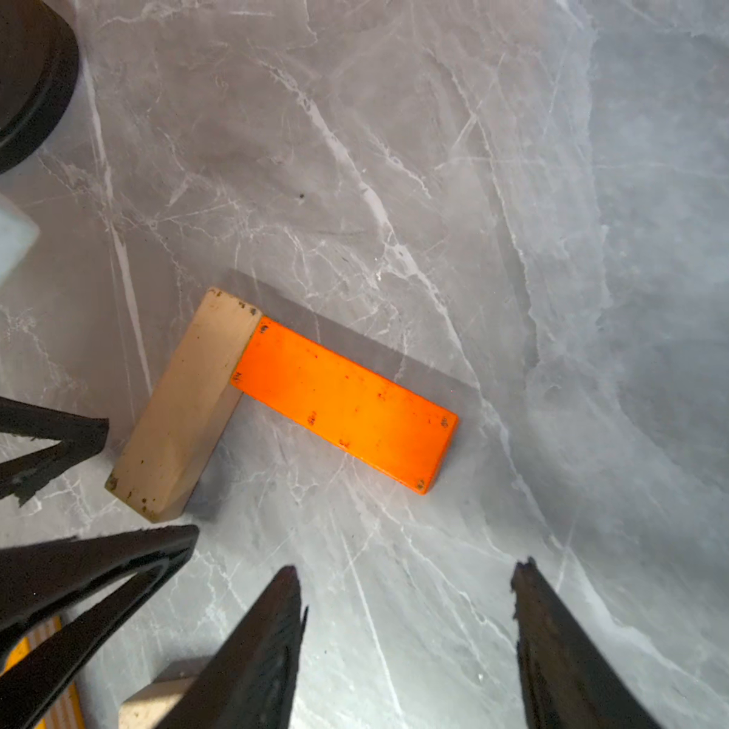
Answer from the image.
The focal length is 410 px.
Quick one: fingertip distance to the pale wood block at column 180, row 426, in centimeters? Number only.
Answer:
11.9
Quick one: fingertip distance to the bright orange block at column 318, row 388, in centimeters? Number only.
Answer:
8.1
